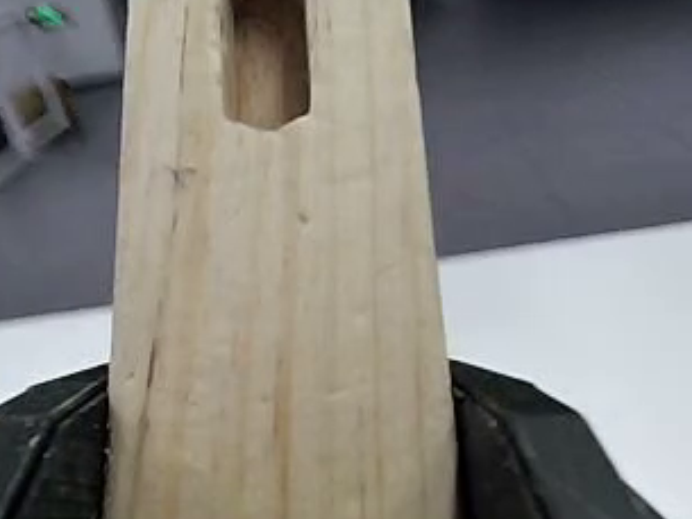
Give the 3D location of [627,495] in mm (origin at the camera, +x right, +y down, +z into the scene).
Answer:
(24, 21, 60)

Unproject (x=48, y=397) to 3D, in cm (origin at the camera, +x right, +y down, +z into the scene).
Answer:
(-3.2, 1.5, 7.1)

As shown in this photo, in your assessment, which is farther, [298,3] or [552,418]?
[298,3]

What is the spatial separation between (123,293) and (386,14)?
0.051 m

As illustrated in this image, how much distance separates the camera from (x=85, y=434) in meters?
0.070

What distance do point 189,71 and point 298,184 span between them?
0.020 m

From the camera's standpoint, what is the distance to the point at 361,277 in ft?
0.271

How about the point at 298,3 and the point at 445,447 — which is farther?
the point at 298,3

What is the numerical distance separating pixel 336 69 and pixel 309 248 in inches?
0.98

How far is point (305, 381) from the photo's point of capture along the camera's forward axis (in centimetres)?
7.5

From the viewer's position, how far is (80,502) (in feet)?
0.223

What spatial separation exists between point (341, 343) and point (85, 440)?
0.030m

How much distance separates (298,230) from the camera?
8.4cm

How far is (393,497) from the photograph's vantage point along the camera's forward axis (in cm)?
7.0

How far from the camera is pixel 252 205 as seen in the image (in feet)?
0.278

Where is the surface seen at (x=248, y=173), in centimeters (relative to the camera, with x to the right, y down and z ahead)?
(-1.2, -1.1, 8.7)

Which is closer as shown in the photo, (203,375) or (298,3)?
(203,375)

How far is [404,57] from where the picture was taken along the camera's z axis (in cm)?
9.4

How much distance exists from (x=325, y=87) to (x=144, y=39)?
0.079 feet

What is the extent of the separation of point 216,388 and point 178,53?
44mm

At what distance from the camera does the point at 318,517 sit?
2.70 inches
